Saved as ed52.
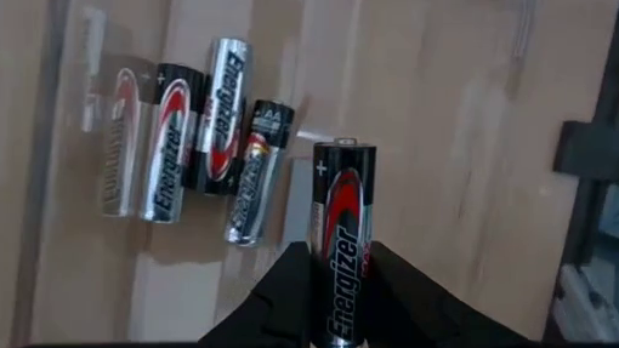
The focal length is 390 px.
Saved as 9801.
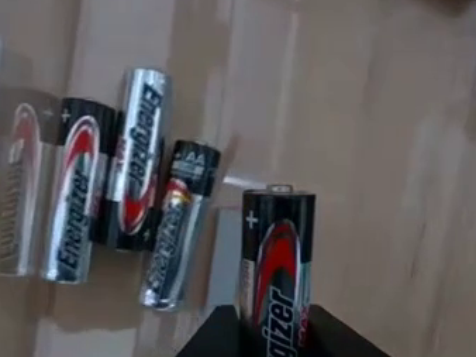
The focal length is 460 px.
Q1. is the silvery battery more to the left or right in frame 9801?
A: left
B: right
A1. A

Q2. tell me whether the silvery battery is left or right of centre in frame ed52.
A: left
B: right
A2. A

